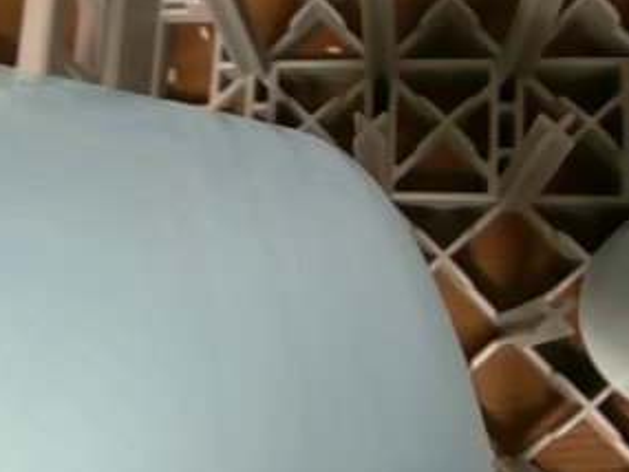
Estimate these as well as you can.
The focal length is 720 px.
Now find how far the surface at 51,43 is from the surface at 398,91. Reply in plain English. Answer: The surface at 398,91 and the surface at 51,43 are 0.136 m apart.
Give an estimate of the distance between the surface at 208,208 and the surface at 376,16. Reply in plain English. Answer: The direct distance between the surface at 208,208 and the surface at 376,16 works out to 0.189 m.
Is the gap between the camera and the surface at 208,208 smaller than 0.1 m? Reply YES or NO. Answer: YES
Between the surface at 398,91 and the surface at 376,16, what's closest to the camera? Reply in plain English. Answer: Of the surface at 398,91 and the surface at 376,16, the shallower in depth is the surface at 376,16.
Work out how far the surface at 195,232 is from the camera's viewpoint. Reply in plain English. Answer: The distance from the camera to the surface at 195,232 is 0.071 m.
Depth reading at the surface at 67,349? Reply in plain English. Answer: Measured from the camera, the surface at 67,349 is 0.060 m away.
